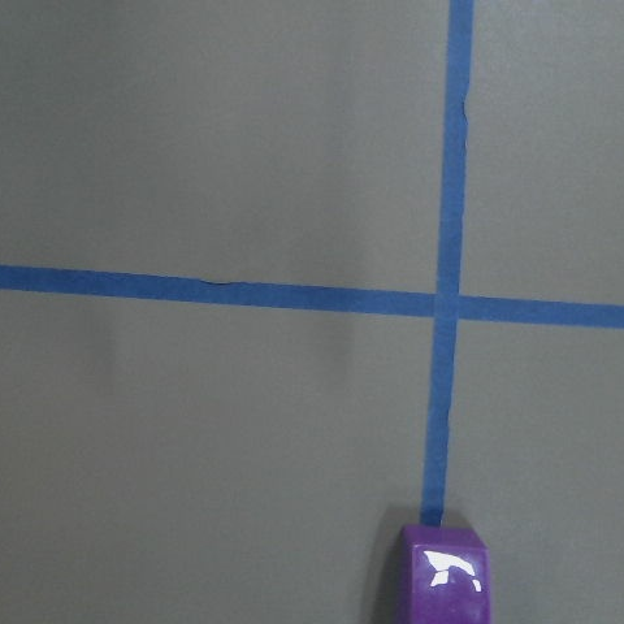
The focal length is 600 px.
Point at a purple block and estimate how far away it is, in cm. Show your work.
Position in the image: (446, 585)
Endpoints: (402, 574), (488, 574)
Size in pixels = 488 - 402 = 86 px
True size ≈ 3.6 cm
Distance = focal length · true size / size in pixels = 600 · 3.6 / 86 = 25.1 cm
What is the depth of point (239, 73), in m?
0.254
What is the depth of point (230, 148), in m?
0.255
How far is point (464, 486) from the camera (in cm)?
26.3
